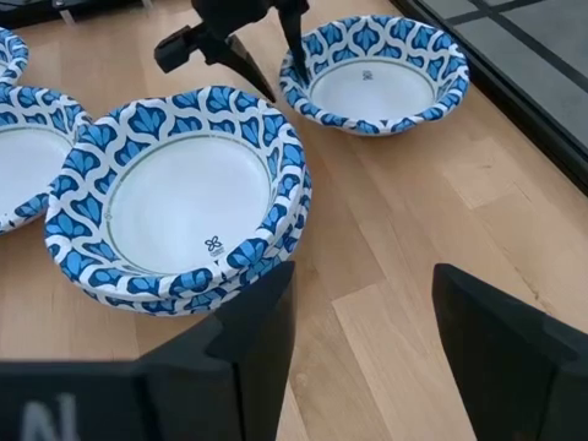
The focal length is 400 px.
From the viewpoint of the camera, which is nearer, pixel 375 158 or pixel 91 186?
pixel 91 186

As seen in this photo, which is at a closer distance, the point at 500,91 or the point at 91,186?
the point at 91,186

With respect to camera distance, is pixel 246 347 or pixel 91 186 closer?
pixel 246 347

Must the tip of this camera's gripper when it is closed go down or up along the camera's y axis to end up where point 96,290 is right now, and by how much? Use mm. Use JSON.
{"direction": "down", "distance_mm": 23}

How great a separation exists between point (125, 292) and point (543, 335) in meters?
0.226

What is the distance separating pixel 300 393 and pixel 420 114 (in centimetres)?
24.2

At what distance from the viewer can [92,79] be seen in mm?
490

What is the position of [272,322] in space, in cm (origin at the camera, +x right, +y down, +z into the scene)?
(-0.4, 2.0, 7.8)

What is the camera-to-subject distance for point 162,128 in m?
0.346

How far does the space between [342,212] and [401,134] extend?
0.113 m

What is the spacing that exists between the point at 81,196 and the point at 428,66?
0.352 m

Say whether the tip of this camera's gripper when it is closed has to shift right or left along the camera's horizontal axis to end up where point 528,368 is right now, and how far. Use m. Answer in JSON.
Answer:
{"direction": "right", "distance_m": 0.018}

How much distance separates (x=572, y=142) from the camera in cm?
34.5

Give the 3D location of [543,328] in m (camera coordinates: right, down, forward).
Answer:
(0.043, 0.019, 0.065)

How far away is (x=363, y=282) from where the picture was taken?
306mm

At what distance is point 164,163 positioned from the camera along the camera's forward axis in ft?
1.160

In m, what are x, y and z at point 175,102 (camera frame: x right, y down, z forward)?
(-0.096, -0.097, 0.337)

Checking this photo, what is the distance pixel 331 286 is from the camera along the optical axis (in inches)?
12.11

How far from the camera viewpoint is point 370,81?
439mm

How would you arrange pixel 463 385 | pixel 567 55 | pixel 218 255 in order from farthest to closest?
pixel 567 55 → pixel 218 255 → pixel 463 385

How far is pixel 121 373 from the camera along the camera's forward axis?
0.123 ft

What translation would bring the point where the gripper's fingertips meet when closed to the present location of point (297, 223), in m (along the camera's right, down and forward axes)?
(-0.017, -0.017, 0.161)

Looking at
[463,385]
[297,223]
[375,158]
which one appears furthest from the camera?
[375,158]

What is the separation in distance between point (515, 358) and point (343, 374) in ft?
0.724

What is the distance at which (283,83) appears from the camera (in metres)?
0.387

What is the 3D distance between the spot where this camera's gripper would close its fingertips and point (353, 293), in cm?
20.0

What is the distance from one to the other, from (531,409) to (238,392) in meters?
0.046
